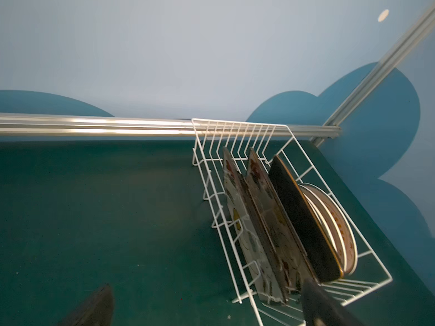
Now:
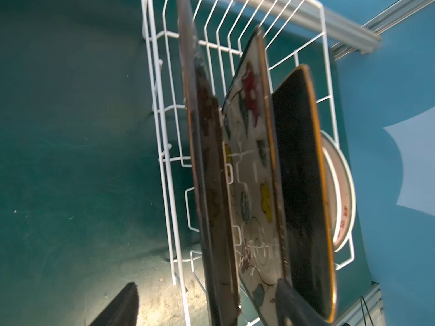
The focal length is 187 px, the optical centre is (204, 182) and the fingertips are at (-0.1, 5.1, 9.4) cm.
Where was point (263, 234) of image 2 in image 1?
[288, 242]
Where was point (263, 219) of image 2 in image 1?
[283, 228]
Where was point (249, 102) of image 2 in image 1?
[257, 175]
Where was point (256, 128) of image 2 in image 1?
[263, 185]
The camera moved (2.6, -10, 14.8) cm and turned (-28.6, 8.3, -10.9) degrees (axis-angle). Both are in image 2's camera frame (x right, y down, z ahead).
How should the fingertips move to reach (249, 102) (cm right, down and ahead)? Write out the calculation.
Match in image 1: (257, 175)
Lens distortion: small, but non-square pixels can throw off triangulation
Depth ≈ 14.9 cm
Right of the camera ≈ 3.6 cm
Down from the camera ≈ -6.0 cm
From the fingertips = (right, down, depth) - fingertips = (3.6, -6.0, 14.9) - (-0.1, 5.1, 9.4) = (3.7, -11.1, 5.5) cm
Between the fingers? no
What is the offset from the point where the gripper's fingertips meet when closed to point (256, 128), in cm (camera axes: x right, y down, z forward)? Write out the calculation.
Match in image 1: (263, 185)
Lens distortion: small, but non-square pixels can throw off triangulation
Depth ≈ 14.7 cm
Right of the camera ≈ 4.0 cm
Down from the camera ≈ -3.9 cm
From the fingertips = (right, down, depth) - fingertips = (4.0, -3.9, 14.7) - (-0.1, 5.1, 9.4) = (4.1, -9.0, 5.3) cm
Between the fingers? no
